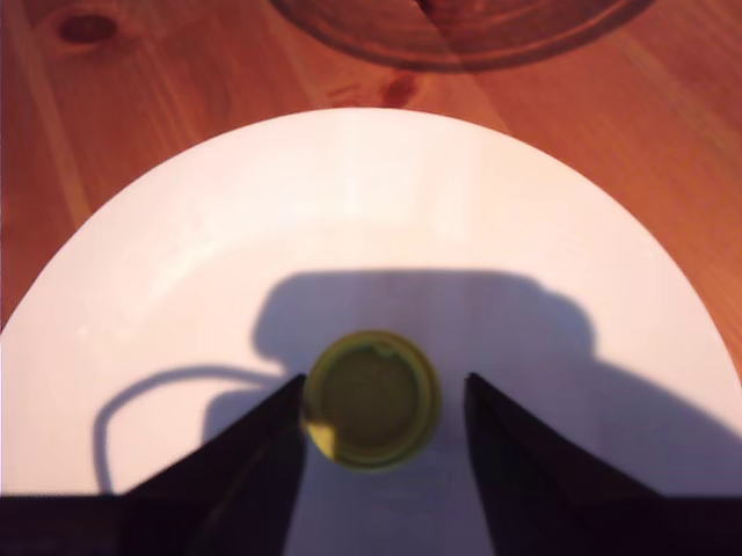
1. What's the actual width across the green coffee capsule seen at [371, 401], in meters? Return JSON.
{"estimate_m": 0.030}
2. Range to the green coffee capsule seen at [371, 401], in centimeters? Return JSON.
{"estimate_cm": 11.6}
